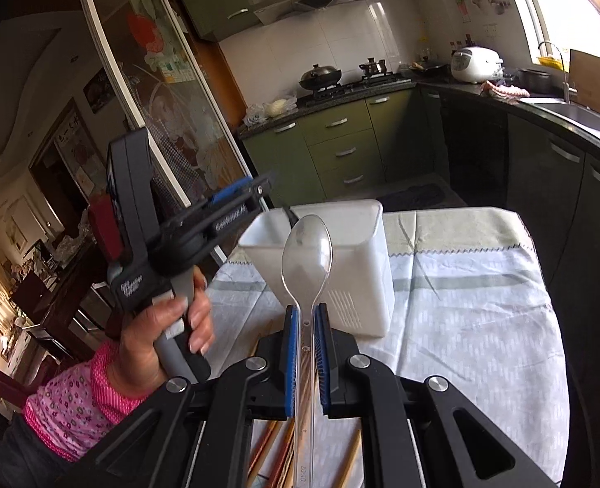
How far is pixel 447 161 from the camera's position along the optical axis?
4.586 feet

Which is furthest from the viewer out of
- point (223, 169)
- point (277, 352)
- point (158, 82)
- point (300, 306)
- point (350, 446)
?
point (223, 169)

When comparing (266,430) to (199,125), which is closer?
(266,430)

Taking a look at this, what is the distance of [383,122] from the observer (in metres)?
1.509

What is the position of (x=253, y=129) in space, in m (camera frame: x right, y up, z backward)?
(-0.312, 0.771, -1.575)

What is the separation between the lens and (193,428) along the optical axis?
5.7 centimetres

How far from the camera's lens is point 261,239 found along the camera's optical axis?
0.275m

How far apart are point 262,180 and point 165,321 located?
14.6 centimetres

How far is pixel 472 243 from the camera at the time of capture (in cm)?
33.4

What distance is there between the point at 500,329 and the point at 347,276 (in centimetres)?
20.8

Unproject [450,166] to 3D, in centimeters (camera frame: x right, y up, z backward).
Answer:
(96.1, 50.8, -136.8)

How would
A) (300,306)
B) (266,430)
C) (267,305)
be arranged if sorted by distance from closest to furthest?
(300,306) < (266,430) < (267,305)

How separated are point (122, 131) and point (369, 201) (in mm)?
2917

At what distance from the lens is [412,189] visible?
1.737 meters

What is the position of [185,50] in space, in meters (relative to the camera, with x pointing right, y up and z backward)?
(-0.708, 1.205, -1.116)

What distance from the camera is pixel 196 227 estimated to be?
149mm

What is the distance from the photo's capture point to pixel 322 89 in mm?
1651

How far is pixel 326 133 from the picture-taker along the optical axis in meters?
1.585

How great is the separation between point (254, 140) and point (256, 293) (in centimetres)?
144.3

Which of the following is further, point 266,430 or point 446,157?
point 446,157

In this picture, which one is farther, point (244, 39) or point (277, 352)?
point (244, 39)

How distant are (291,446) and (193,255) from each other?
230 millimetres

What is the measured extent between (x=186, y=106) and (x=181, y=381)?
138.0 cm
